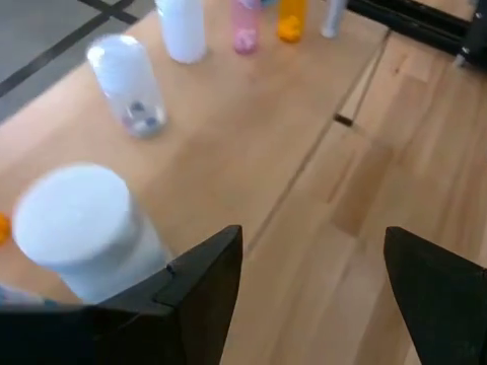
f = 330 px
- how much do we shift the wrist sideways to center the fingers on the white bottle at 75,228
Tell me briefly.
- It comes to 8.5 centimetres left.
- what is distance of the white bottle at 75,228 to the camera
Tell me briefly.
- 11.4 centimetres.
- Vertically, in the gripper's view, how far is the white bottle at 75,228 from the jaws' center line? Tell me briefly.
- Estimate: 0.2 centimetres up.
